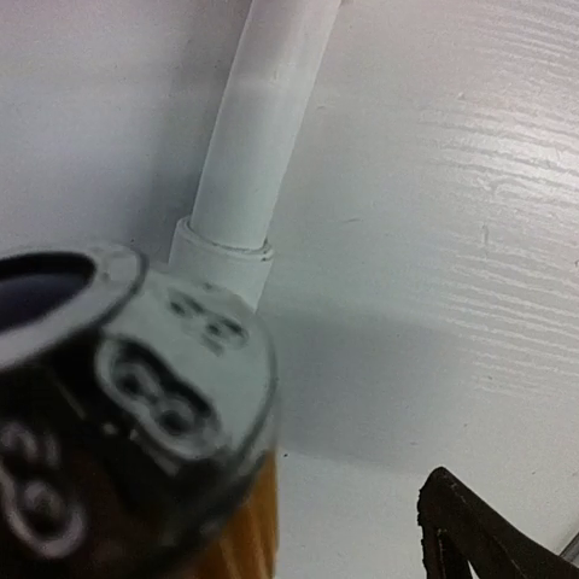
The approach-axis offset between the TCP and the low white pipe located at column 286, row 33 is 2 inches.
For a straight-on approach to the low white pipe located at column 286, row 33, shift the end effector 0 inches right and 4 inches up.
